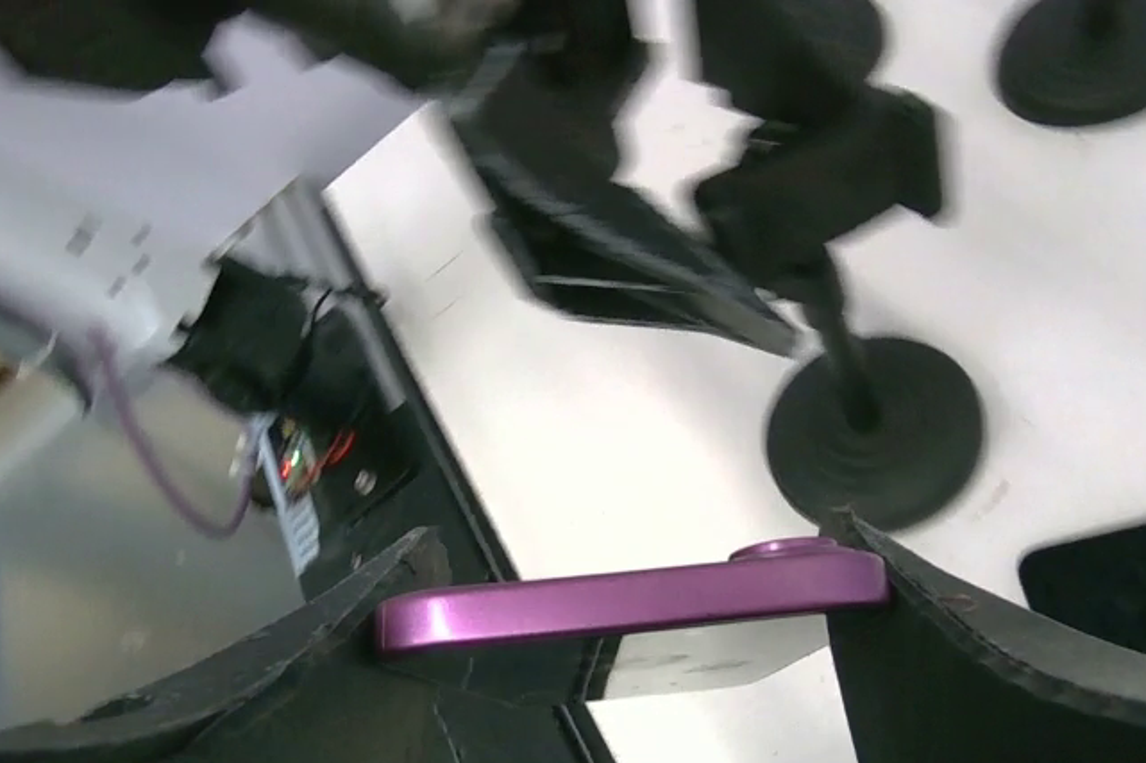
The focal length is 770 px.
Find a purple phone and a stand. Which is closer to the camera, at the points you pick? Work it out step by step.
Purple phone: pixel (690, 626), depth ≈ 10.0 cm
Stand: pixel (1096, 54), depth ≈ 43.3 cm
Comparison: 10.0 < 43.3
Closer to the camera: purple phone
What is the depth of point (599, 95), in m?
0.231
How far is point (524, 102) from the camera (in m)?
0.170
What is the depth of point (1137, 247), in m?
0.393
